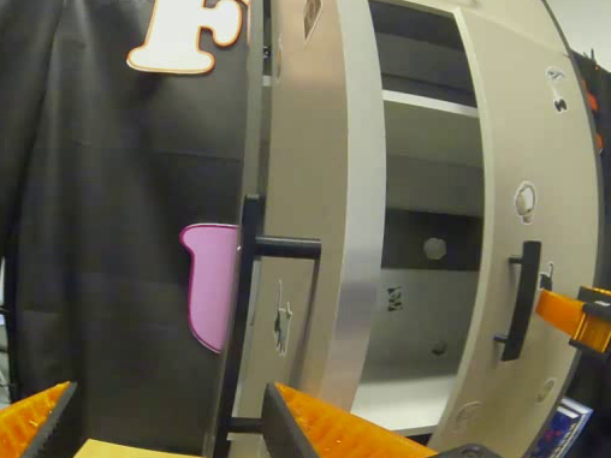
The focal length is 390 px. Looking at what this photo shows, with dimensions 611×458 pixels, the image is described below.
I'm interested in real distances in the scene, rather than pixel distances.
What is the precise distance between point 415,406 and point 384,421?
0.076 meters

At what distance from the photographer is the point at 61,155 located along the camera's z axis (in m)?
0.565

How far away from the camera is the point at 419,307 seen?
2.249 ft

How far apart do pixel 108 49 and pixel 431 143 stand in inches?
24.44

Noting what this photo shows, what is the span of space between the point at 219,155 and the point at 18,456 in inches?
25.06

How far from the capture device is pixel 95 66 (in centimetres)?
59.5

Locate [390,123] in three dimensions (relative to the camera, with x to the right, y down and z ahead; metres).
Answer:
(0.126, -0.162, 0.515)

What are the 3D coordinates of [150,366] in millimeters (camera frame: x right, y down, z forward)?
(-277, 304, 649)

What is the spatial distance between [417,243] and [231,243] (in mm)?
338

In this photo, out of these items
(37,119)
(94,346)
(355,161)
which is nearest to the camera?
(355,161)

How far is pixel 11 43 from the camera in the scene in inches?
16.64

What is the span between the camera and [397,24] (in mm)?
480

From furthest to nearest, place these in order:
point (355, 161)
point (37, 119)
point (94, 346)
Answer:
point (94, 346) → point (37, 119) → point (355, 161)

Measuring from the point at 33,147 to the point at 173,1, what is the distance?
44.0 cm

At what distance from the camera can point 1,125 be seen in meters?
0.440

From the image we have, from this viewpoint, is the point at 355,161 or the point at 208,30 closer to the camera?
the point at 355,161

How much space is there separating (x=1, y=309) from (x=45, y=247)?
178 mm

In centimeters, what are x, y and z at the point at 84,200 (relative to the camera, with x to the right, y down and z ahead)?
(-38.6, -5.9, 59.6)

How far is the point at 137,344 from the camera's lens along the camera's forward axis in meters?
0.642

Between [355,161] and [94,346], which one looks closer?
[355,161]

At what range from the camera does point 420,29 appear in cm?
48.6

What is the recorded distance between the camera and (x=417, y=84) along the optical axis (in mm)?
688

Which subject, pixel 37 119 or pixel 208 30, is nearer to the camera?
pixel 37 119
